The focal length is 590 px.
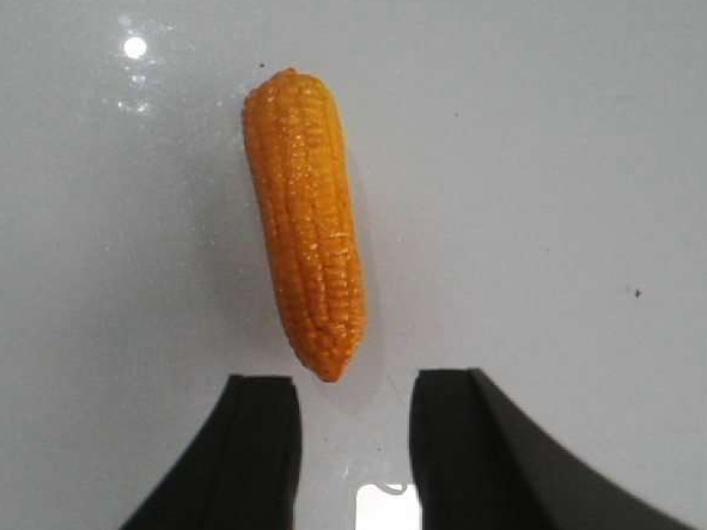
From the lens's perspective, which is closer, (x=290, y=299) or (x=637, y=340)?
(x=290, y=299)

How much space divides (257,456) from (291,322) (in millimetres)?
165

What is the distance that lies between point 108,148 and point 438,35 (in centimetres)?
17.6

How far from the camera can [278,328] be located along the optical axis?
0.276m

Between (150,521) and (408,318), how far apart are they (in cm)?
21.4

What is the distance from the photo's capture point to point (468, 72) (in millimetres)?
304

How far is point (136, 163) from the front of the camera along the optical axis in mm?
283

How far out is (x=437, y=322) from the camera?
0.926 feet

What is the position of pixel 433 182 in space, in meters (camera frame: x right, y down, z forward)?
(0.040, -0.041, 0.293)

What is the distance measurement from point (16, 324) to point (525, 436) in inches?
9.98

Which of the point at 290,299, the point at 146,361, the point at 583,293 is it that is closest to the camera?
the point at 290,299

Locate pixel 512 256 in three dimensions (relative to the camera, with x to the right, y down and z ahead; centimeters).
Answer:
(7.8, -0.4, 29.0)

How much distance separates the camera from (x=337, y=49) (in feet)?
0.986

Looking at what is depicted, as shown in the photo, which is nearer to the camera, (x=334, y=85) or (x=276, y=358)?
(x=276, y=358)

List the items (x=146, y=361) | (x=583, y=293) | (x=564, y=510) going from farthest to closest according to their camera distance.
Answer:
(x=583, y=293)
(x=146, y=361)
(x=564, y=510)

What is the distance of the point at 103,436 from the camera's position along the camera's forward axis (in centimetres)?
26.3

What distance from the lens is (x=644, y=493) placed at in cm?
27.7

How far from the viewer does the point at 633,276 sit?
11.53 inches

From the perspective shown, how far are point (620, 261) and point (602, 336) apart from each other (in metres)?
0.039

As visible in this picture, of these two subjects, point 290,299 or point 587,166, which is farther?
point 587,166

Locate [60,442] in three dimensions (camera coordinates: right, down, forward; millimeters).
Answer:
(-129, 78, 261)

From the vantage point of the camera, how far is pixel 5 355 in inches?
10.43

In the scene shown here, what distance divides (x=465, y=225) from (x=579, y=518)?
228 millimetres
